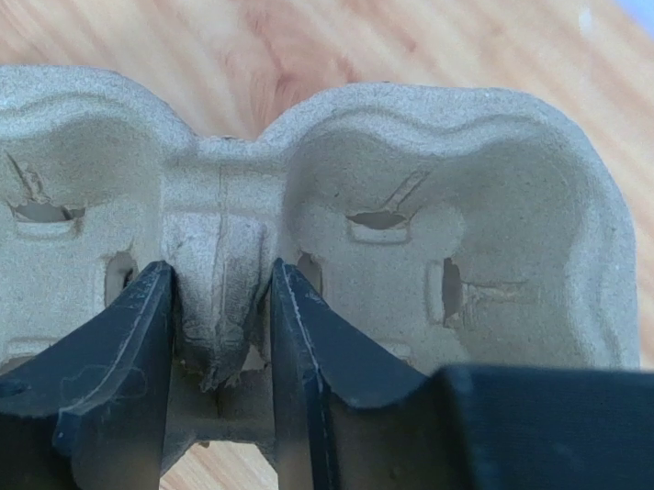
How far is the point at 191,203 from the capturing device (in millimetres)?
135

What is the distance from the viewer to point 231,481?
262mm

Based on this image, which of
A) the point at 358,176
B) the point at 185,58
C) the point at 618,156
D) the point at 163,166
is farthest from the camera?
the point at 618,156

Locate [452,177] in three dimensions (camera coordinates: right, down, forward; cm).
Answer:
(3.2, -1.8, 16.1)

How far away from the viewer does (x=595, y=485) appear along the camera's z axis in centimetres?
3.4

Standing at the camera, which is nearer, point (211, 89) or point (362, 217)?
point (362, 217)

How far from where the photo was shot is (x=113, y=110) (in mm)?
136

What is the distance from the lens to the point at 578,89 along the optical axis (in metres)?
0.310

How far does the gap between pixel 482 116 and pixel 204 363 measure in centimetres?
8.9

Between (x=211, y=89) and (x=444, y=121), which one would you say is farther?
(x=211, y=89)

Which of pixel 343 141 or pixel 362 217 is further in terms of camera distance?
pixel 362 217

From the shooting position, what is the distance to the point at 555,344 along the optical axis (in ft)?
0.529

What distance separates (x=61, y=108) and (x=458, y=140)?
97mm

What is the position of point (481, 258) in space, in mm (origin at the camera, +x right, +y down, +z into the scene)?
(43, 3, 179)

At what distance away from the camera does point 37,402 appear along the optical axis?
64 mm

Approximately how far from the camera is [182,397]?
5.35 inches

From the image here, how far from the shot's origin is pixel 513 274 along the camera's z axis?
6.78 inches

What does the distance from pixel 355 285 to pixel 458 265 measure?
3.1 cm

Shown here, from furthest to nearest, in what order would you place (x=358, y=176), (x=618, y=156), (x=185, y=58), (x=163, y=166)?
1. (x=618, y=156)
2. (x=185, y=58)
3. (x=358, y=176)
4. (x=163, y=166)

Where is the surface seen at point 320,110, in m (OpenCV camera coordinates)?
(-0.002, -0.033, 0.144)

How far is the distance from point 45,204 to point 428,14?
0.214 metres

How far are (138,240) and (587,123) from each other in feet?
0.776
